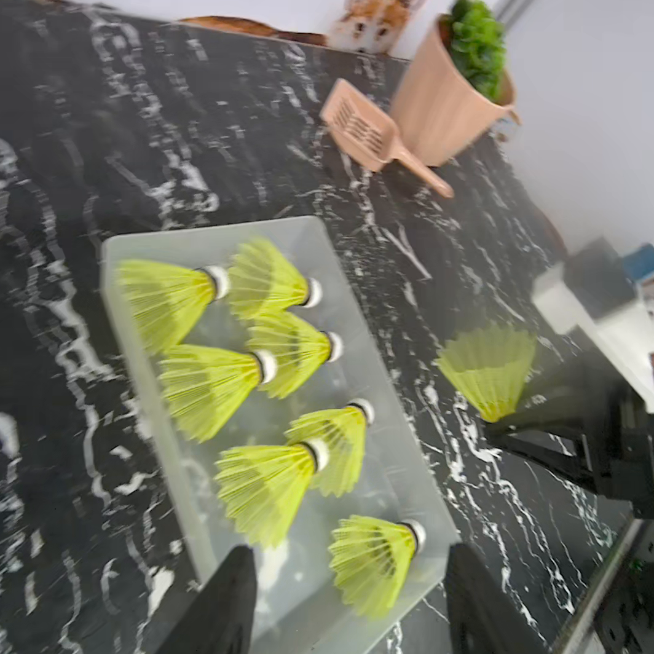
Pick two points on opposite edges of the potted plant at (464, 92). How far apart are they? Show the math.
True size ≈ 12.2 cm
Edges: (417, 50), (495, 120)
Size in the image = √((495 − 417)² + (120 − 50)²) = 105 px
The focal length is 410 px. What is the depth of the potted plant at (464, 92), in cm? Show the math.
Depth = focal length × true size / size in the image = 410 × 12.2 / 105 = 47.6 cm
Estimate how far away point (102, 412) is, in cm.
27.5
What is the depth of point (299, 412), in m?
0.346
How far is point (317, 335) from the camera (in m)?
0.335
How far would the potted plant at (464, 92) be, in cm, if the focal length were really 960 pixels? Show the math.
Depth = focal length × true size / size in the image = 960 × 12.2 / 105 = 111.5 cm
